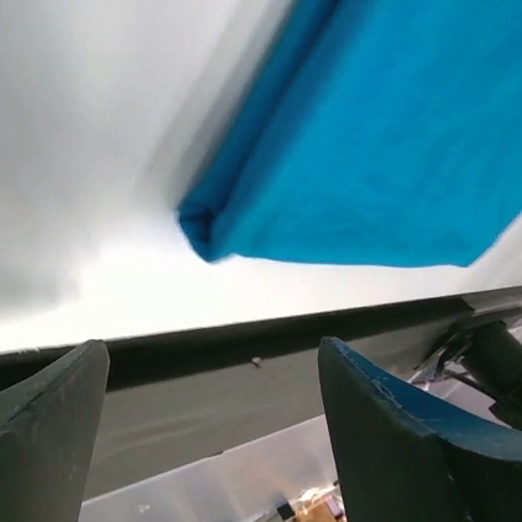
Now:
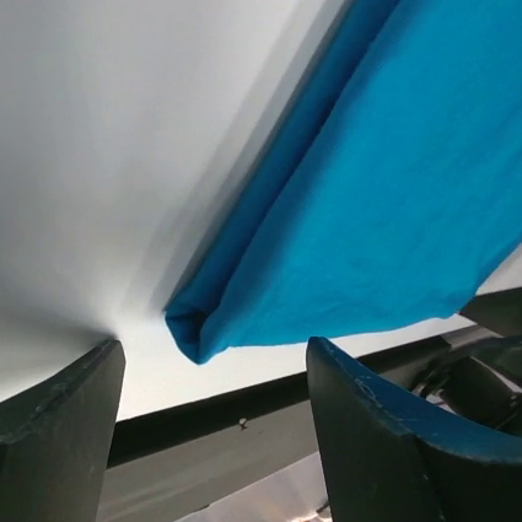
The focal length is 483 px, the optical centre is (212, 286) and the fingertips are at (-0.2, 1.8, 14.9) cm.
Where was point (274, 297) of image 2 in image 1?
[283, 207]
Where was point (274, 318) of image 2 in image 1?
[284, 229]
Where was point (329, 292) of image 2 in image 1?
[341, 211]
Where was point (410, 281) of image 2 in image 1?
[425, 211]
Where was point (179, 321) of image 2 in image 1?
[191, 221]
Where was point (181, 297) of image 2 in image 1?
[193, 196]
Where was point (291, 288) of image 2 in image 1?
[301, 199]
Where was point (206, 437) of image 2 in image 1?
[220, 372]
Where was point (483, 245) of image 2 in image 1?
[502, 181]
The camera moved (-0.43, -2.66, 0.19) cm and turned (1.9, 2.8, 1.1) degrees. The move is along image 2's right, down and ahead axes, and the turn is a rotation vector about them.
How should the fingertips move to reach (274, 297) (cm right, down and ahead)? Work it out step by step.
In image 1: (283, 207)
Lens distortion: small
With the camera's turn undone = (283, 207) rotated by (-1.9, -2.8, -1.1) degrees = (257, 223)
Parallax in y = 223 - 297 = -74 px
Pixels from centre = 223 - 286 = -63 px
Depth = (focal length * move down - pixels from centre * move ahead) / parallax = (483 * (-2.66) - (-63) * 0.19) / (-74) = (-1284.78 - (-11.97)) / (-74) = -1272.81 / (-74) = 17.2 cm
Right of the camera = (x - centre x) * depth / focal length = (274 - 212) * 17.2 / 483 = 2.2 cm
Down from the camera = (y - centre y) * depth / focal length = (297 - 286) * 17.2 / 483 = 0.4 cm
Offset = (right, down, depth) - fingertips = (2.2, 0.4, 17.2) - (-0.2, 1.8, 14.9) = (2.4, -1.4, 2.3) cm
Between the fingers? no
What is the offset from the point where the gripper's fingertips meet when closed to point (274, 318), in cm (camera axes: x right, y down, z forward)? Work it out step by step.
In image 1: (284, 229)
Lens distortion: small
With the camera's turn undone = (284, 229) rotated by (-1.9, -2.8, -1.1) degrees = (259, 244)
Parallax in y = 244 - 318 = -74 px
Pixels from centre = 244 - 286 = -42 px
Depth = (focal length * move down - pixels from centre * move ahead) / parallax = (483 * (-2.66) - (-42) * 0.19) / (-74) = (-1284.78 - (-7.98)) / (-74) = -1276.8 / (-74) = 17.3 cm
Right of the camera = (x - centre x) * depth / focal length = (274 - 212) * 17.3 / 483 = 2.2 cm
Down from the camera = (y - centre y) * depth / focal length = (318 - 286) * 17.3 / 483 = 1.1 cm
Offset = (right, down, depth) - fingertips = (2.2, 1.1, 17.3) - (-0.2, 1.8, 14.9) = (2.4, -0.7, 2.4) cm
Between the fingers? no
